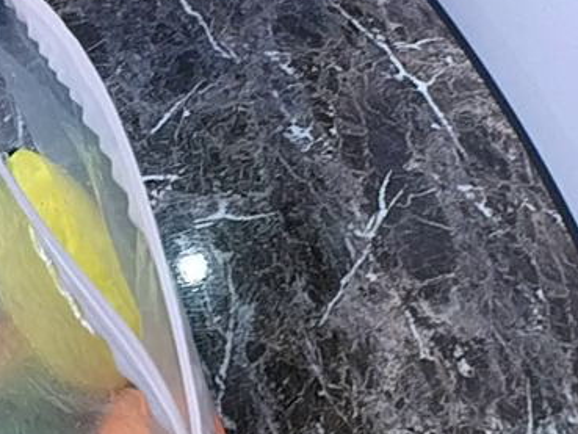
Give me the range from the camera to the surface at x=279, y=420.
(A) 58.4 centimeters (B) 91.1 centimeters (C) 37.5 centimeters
(C)
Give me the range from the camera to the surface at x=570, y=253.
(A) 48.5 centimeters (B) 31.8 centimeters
(A)
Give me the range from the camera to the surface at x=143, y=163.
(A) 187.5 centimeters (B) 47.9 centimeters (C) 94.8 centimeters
(B)
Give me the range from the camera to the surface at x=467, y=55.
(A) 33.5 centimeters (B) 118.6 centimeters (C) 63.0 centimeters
(C)
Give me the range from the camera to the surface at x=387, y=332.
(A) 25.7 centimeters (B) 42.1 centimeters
(B)
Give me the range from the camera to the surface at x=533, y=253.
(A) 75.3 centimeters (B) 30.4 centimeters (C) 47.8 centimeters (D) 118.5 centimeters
(C)
